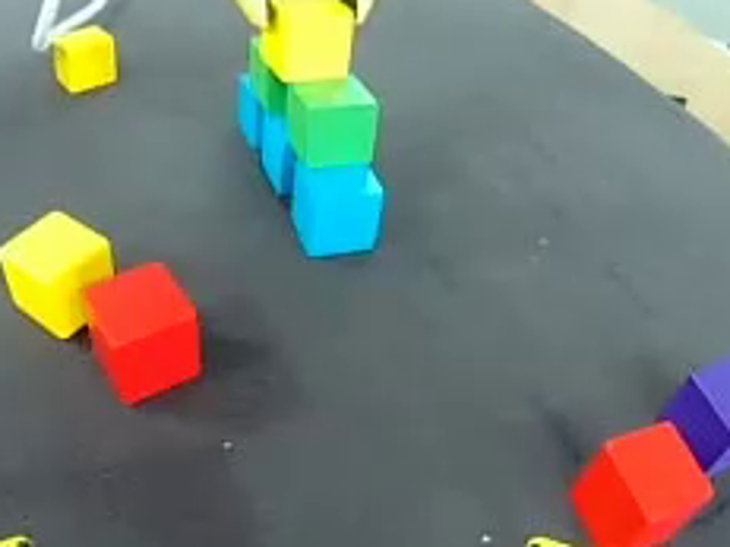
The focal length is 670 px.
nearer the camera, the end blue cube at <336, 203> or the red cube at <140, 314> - The red cube
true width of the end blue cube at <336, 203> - 3.6 cm
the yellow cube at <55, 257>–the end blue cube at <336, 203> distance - 11.1 cm
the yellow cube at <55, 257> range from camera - 22.3 cm
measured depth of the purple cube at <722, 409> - 19.6 cm
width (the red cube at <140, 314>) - 3.4 cm
